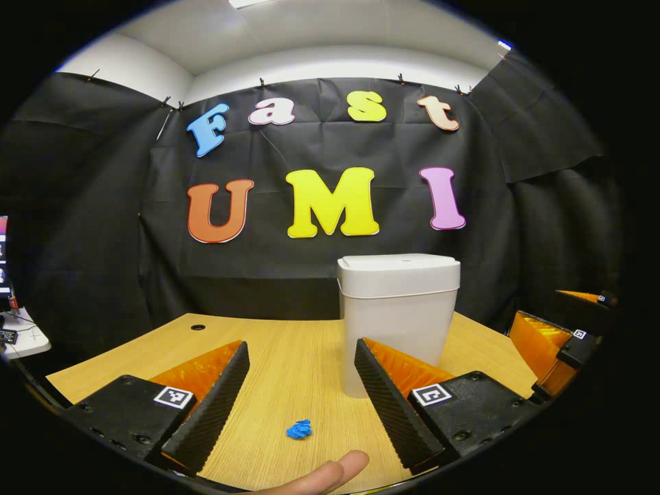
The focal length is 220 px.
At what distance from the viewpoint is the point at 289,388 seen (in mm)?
336

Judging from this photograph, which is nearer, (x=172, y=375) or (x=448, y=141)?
(x=172, y=375)

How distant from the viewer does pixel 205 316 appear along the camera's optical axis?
0.70 metres

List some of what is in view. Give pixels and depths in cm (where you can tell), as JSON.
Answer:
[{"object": "small blue crumpled paper", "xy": [300, 430]}, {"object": "wooden table", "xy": [287, 357], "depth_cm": 46.3}, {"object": "white garbage bin", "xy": [397, 313], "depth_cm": 28.9}]

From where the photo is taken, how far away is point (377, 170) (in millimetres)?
791

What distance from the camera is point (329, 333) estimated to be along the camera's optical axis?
0.62 m

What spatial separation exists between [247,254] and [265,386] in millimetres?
554

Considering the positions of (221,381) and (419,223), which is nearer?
(221,381)

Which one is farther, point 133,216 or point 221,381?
point 133,216

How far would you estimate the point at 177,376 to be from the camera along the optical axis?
74mm

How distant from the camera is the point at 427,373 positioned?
9.3cm

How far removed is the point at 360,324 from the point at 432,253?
1.977ft

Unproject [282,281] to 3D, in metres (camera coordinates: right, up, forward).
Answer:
(-0.166, -0.138, 0.759)

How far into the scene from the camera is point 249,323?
0.68 metres

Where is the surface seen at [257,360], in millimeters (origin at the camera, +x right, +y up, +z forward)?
(-165, -306, 437)

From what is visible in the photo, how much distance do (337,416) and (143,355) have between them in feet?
1.62

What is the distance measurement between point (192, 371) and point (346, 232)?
2.388 ft

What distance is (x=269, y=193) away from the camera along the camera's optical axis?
793 mm
